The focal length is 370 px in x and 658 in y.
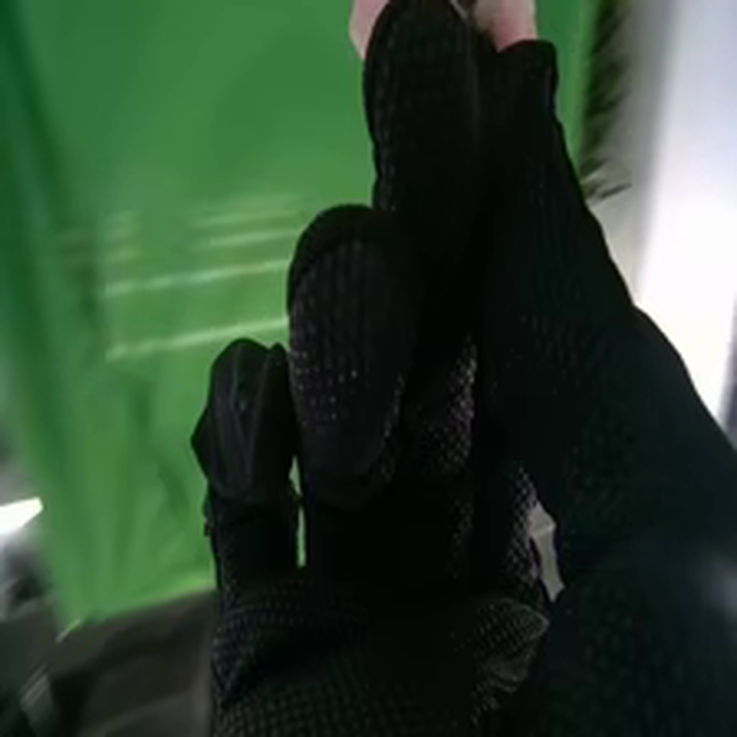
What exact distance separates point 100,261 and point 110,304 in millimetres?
72

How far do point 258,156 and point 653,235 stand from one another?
7.280 feet

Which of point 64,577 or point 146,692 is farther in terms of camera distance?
point 146,692

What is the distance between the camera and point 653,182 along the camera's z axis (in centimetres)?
206.5

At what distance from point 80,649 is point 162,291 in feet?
6.991

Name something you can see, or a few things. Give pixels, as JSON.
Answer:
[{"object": "pink flower", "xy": [508, 21]}]

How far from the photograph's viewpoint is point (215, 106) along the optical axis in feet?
3.550

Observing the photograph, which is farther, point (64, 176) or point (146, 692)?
point (146, 692)

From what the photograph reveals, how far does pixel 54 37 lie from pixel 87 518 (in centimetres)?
78.2

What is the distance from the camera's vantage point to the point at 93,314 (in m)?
1.065

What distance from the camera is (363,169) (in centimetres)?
124.4

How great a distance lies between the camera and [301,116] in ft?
3.819

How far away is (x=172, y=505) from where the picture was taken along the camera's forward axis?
1.256 metres

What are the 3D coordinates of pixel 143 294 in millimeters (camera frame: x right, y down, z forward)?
(-684, -120, 1103)

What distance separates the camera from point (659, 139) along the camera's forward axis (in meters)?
2.013

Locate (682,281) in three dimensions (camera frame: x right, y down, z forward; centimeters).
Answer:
(189.6, -29.1, 224.9)

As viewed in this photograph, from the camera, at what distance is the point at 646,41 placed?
1.882 meters

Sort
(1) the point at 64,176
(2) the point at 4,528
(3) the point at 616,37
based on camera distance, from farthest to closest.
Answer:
(2) the point at 4,528 → (3) the point at 616,37 → (1) the point at 64,176
